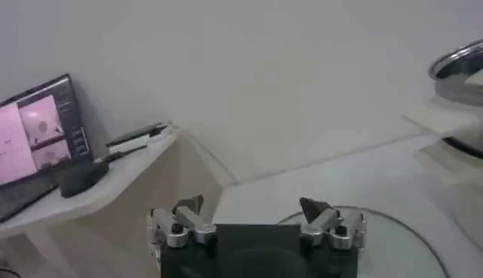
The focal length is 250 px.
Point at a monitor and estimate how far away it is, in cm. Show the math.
Pixel: (42, 135)
Opposite edges: (24, 93), (46, 170)
Size in the image = sqrt((46 - 24)^2 + (170 - 93)^2) = 80 px
Actual size: about 23.9 cm
Distance from the camera = focal length * actual size / size in the image = 250 * 23.9 / 80 = 74.7 cm
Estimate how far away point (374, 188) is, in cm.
48.5
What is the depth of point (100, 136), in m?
0.766
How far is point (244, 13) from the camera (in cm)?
57.5
